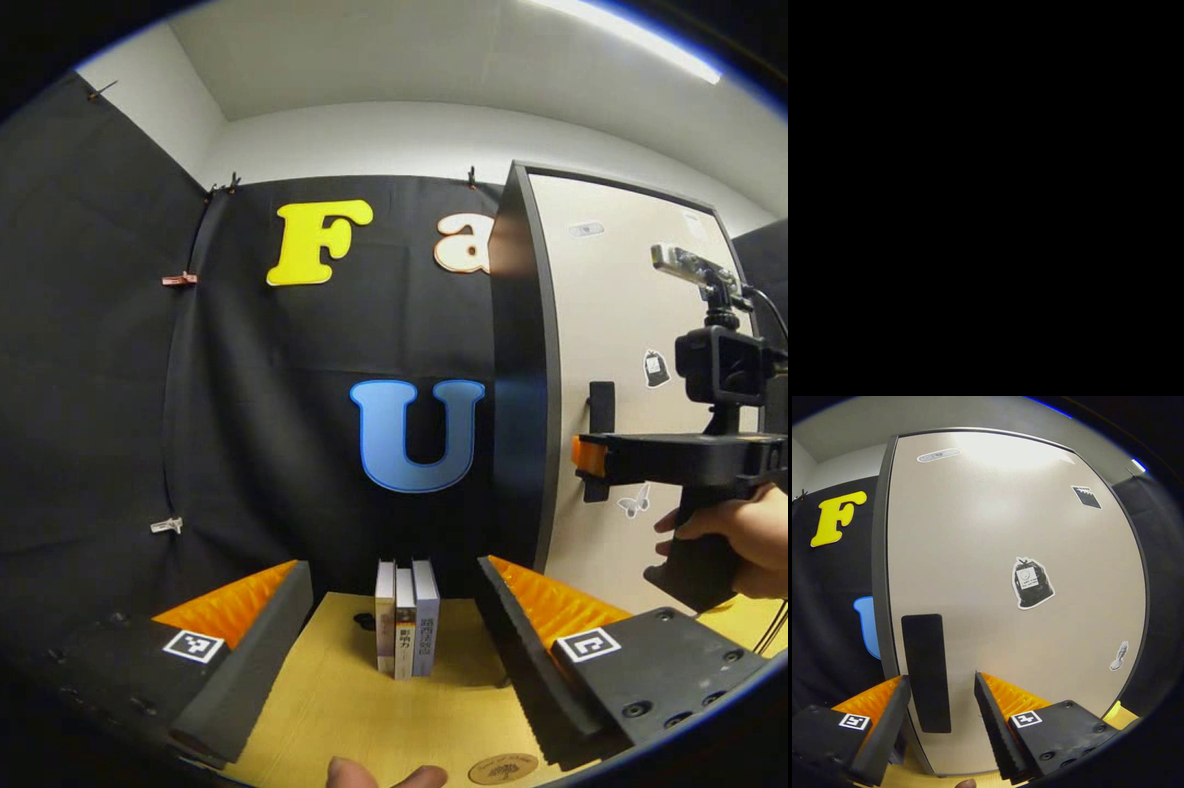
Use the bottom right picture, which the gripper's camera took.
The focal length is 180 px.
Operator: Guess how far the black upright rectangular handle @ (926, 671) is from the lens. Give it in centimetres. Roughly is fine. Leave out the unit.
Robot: 11
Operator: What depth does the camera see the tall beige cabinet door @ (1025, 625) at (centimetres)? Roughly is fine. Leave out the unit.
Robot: 15
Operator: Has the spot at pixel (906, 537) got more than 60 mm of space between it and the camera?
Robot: yes
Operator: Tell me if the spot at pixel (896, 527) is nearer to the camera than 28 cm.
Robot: yes
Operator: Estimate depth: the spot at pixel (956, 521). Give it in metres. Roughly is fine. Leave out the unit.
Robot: 0.14
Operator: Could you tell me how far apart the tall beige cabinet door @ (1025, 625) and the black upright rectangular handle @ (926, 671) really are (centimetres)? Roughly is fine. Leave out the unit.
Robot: 9
